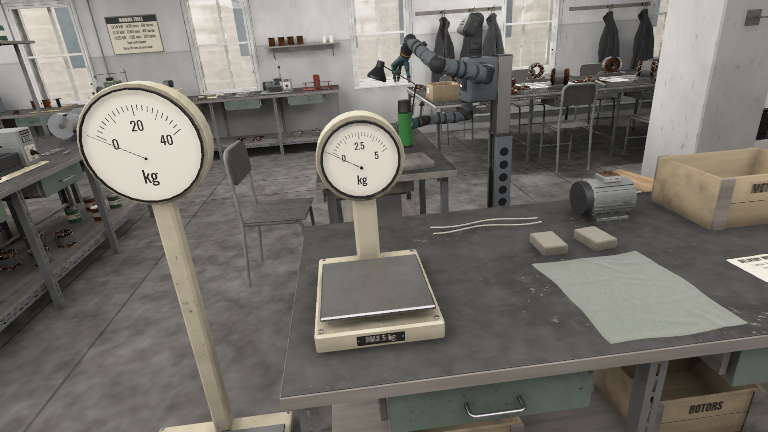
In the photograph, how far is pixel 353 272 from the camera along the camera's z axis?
105.9 cm

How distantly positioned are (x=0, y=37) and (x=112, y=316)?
235.7 cm

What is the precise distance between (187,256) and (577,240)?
1212 mm

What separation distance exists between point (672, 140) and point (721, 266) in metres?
2.898

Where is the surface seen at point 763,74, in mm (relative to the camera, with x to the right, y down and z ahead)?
(2709, -1010, 3138)

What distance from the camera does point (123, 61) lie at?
585.6cm

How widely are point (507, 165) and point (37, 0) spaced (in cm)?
635.0

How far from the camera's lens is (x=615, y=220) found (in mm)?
1417

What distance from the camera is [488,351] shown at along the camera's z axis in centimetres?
88.1

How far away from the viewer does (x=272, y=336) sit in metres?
2.272

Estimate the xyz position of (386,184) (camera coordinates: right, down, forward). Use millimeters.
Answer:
(6, -76, 1067)

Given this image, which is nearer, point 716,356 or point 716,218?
point 716,356

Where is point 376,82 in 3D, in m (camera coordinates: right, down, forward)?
(-0.108, -1.926, 6.339)

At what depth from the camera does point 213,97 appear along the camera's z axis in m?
5.572

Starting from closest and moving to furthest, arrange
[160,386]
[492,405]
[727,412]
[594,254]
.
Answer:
[492,405] → [594,254] → [727,412] → [160,386]

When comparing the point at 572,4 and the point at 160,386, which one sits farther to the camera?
the point at 572,4

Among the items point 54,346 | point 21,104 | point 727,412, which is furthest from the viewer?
point 21,104

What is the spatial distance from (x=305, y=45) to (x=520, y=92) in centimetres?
295.0

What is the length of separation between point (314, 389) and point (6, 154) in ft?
9.087

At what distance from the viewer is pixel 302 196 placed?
429.1cm

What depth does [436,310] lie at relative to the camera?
946mm

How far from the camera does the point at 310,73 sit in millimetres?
6164

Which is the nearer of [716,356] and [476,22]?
[716,356]
